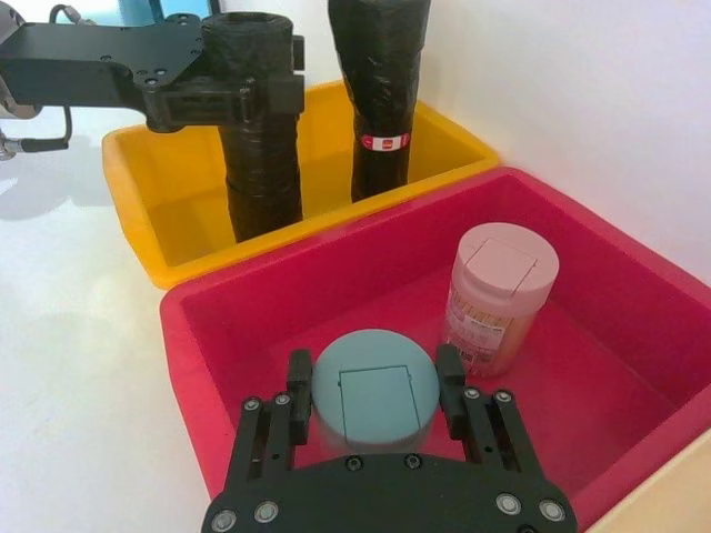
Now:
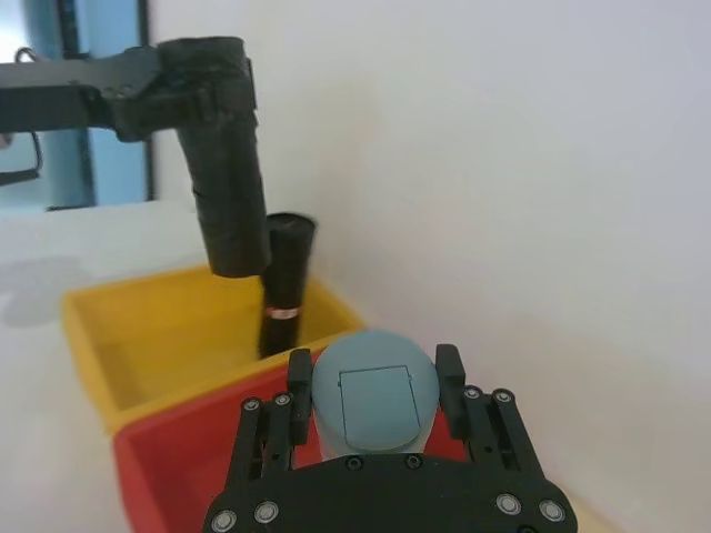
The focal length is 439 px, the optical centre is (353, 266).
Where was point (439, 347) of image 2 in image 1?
on the gripper
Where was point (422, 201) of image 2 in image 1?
out of view
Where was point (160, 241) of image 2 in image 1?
hidden
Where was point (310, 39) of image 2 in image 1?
out of view
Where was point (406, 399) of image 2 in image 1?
moved
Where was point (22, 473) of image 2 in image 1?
[87, 341]
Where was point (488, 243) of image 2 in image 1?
out of view
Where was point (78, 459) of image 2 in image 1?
[144, 327]
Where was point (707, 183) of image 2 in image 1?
out of view
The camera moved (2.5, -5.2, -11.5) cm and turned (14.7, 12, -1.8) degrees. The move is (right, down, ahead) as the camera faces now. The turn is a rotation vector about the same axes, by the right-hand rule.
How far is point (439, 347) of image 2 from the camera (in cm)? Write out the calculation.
In image 1: it moves with the camera, so can't triangulate
Depth by eye ~ 16.6 cm
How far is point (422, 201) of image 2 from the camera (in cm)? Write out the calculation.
In image 1: out of view, so can't triangulate
Depth by eye ~ 36.9 cm
